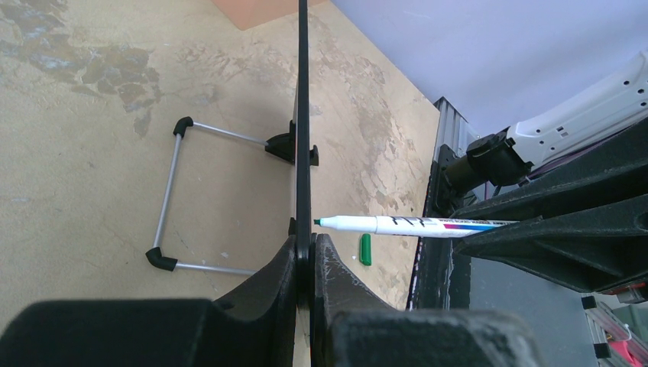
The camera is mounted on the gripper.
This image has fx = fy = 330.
**How far must I translate sideways so my jaws align with the marker at (396, 225)? Round it.**
4 cm right

**Distance from the jaw tips to the marker at (396, 225) along the approach axis? Round it.**
2 cm

